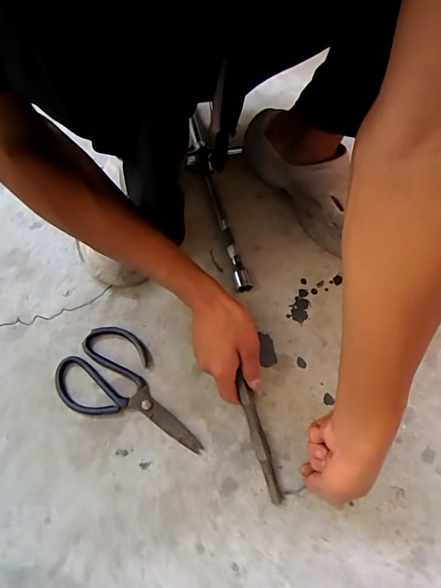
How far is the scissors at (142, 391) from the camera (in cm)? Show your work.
Edge pixels: (57, 392), (200, 442)
Physical span parallel to the image plane ≈ 18.7 cm
Span in pixels = √((200 - 57)² + (442 - 392)²) = 151 px
Focal length ≈ 390 px
Depth = focal length · physical span / span in pixels = 390 · 18.7 / 151 = 48.3 cm
